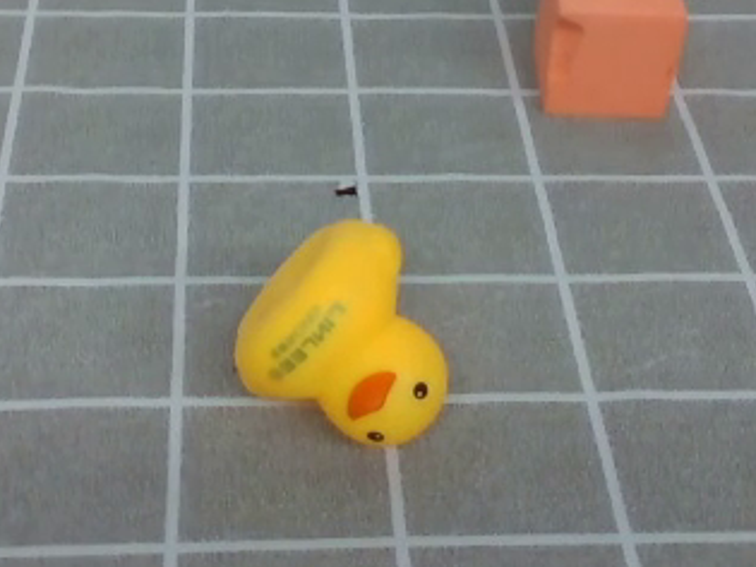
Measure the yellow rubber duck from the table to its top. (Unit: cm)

3.4

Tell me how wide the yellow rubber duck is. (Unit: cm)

4.7

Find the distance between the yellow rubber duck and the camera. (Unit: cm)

32.6

